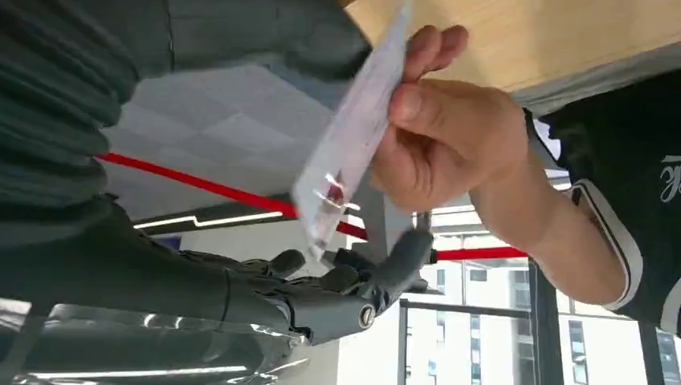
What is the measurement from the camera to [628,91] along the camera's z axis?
656mm

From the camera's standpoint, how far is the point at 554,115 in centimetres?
78.6

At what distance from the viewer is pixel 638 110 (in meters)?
0.631

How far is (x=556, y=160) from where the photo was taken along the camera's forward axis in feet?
3.022

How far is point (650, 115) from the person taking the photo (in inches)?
24.08

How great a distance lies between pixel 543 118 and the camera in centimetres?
81.8

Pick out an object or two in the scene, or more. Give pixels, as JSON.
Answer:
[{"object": "card", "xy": [354, 132]}]

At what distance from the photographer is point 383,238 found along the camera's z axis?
1.225 meters

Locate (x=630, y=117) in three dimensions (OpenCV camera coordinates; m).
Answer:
(0.535, -0.144, 0.637)

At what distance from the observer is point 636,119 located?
62.6cm
